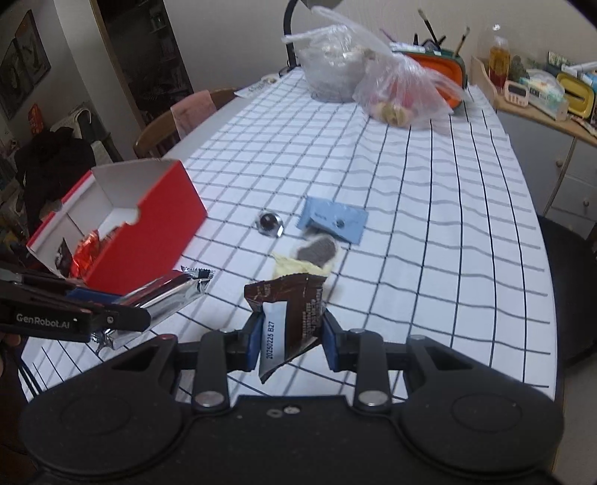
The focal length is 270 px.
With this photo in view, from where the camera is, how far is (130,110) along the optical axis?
174.6cm

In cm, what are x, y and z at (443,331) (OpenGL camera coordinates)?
(15.1, -7.9, -24.3)

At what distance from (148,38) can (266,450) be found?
3.858m

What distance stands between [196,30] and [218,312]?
1275 mm

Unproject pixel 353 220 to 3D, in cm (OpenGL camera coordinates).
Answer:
(7.7, 4.2, -35.1)

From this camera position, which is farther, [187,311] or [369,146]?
[369,146]

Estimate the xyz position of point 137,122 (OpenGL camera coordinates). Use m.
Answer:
(-1.287, 1.084, -1.853)

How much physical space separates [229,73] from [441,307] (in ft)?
4.136

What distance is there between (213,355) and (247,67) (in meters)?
1.263

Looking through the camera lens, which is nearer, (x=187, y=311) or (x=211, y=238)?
(x=187, y=311)

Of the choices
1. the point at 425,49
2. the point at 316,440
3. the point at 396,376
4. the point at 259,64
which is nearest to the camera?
the point at 316,440

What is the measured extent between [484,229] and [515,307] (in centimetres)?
11.9

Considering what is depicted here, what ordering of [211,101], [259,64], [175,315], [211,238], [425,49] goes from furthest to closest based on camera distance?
[259,64], [211,101], [425,49], [211,238], [175,315]

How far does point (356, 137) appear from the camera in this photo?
49.1 cm

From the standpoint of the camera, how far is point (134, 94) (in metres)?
2.641

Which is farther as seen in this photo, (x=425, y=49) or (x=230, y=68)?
(x=230, y=68)

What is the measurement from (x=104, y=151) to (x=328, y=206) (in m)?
1.952

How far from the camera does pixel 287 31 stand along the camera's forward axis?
70.5cm

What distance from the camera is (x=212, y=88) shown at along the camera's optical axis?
44.82 inches

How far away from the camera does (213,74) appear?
1076 mm

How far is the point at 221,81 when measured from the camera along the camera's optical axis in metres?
1.096

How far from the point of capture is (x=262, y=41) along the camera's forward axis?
88.4cm

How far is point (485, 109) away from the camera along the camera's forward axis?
1.703 feet
